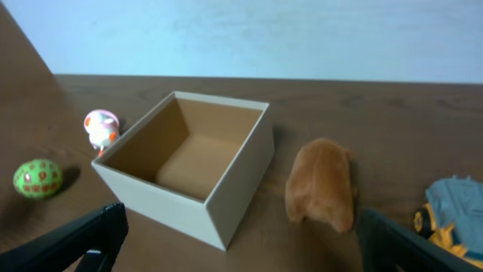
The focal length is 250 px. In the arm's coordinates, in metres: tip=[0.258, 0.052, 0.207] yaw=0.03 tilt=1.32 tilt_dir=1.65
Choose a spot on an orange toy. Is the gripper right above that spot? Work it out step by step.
Orange toy: at (319, 189)
Going straight down, the gripper lands: below the picture
Error right in the picture ≈ 0.060 m
Error up in the picture ≈ 0.123 m
Picture right, in the arm's axes = (cos(yaw), sin(yaw)) = (cos(0.03), sin(0.03)) = (1.000, 0.030)
Picture up, in the arm's axes = (-sin(yaw), cos(yaw)) = (-0.030, 1.000)
Move = error right * picture right + error up * picture up = 0.060 * (1.000, 0.030) + 0.123 * (-0.030, 1.000) = (0.056, 0.125) m
New position = tip + move = (0.258, 0.052) + (0.056, 0.125) = (0.314, 0.177) m
Distance to move = sqrt(0.056^2 + 0.125^2) = 0.137 m
Lined up (within 0.02 m)? 0.137 >= 0.02, so no
